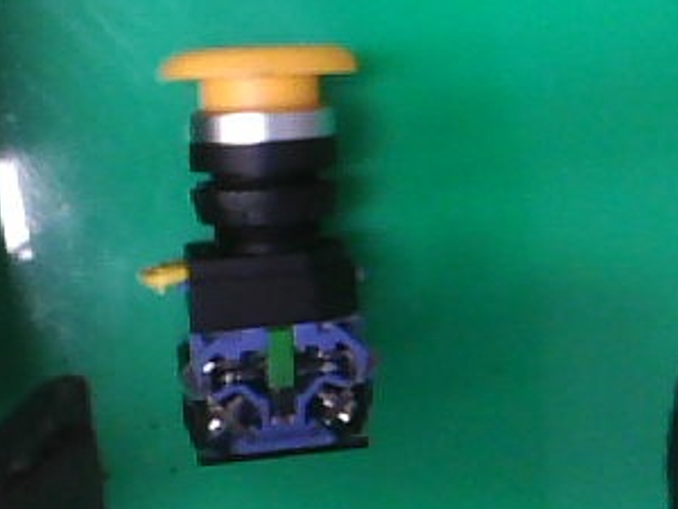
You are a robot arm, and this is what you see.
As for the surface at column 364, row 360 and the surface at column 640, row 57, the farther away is the surface at column 640, row 57.
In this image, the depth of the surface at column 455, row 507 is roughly 25 cm.
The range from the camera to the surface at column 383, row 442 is 25 cm.
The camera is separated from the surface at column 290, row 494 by 25 cm.
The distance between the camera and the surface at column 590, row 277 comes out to 26 cm.
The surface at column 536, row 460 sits 25 cm from the camera.
